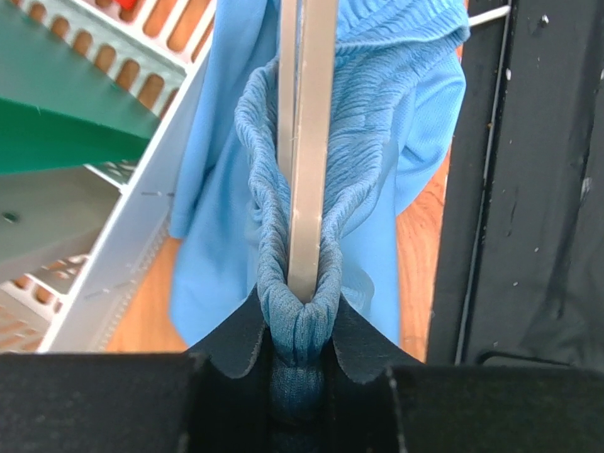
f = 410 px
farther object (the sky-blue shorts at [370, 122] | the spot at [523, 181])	spot at [523, 181]
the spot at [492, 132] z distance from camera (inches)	11.9
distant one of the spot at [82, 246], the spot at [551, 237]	spot at [551, 237]
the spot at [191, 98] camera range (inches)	9.6
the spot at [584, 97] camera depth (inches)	11.3
